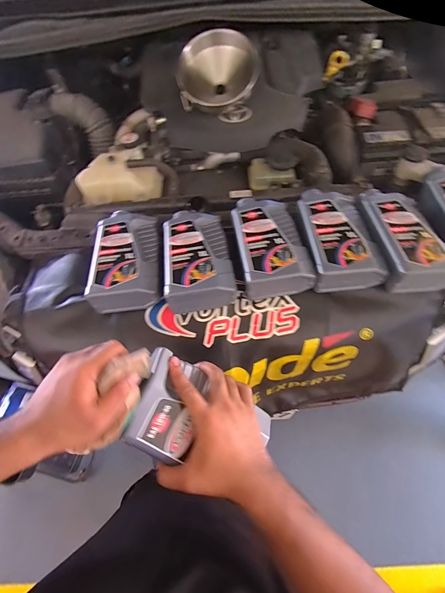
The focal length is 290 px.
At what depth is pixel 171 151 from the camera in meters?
0.81

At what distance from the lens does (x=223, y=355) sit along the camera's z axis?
52.0 centimetres

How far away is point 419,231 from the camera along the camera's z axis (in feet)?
1.65

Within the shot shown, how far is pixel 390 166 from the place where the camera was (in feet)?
2.52

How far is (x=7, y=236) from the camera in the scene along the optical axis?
26.07 inches

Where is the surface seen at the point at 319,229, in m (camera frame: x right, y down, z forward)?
(0.174, -0.122, 0.522)

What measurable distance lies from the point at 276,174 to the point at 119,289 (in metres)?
0.45

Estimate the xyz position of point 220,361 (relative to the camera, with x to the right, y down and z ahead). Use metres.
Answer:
(-0.003, 0.117, 0.520)

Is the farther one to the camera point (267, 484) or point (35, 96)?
point (35, 96)

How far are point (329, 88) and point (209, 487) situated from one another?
3.488 feet

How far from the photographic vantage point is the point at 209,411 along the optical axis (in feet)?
1.08

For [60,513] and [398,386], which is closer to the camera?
[398,386]

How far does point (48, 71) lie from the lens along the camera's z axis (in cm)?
109.4

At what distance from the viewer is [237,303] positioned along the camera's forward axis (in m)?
0.52

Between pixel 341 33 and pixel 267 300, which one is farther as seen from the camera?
pixel 341 33

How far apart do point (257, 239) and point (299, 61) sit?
0.61 meters

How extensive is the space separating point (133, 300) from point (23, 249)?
334 mm

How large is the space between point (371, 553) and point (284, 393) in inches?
48.18

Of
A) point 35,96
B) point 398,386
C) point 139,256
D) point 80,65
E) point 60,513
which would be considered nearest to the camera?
point 139,256

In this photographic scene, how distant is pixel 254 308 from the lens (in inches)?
20.21

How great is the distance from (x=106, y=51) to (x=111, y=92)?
0.494ft

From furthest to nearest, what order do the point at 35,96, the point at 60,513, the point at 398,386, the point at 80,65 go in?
the point at 60,513, the point at 80,65, the point at 35,96, the point at 398,386

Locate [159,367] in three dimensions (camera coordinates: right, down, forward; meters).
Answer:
(-0.075, 0.085, 0.342)
